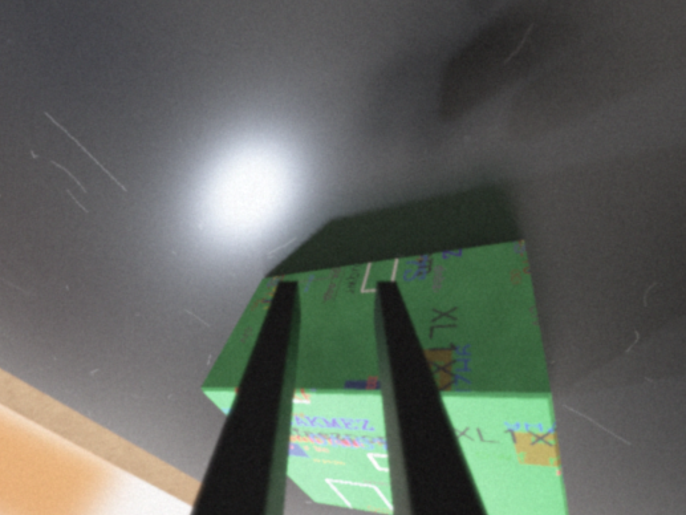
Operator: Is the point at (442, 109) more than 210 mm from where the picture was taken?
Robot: No
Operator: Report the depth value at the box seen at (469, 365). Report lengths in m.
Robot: 0.084 m
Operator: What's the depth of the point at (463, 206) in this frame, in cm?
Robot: 10.6 cm
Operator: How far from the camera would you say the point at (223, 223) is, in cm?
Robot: 13.2 cm
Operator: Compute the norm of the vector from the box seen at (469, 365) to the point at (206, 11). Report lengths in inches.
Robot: 4.0 in
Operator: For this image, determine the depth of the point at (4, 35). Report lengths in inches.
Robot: 4.1 in
